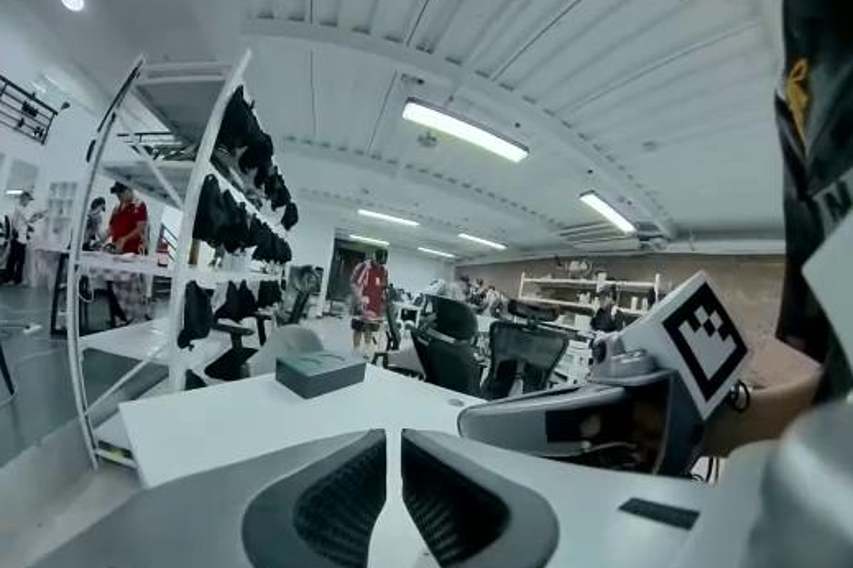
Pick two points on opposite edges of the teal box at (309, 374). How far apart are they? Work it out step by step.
True size ≈ 28.0 cm
Edge pixels: (275, 378), (365, 368)
Size in pixels = √((365 − 275)² + (378 − 368)²) = 91 px
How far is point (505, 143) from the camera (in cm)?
189.8
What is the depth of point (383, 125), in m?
2.521
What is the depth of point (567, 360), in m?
2.720
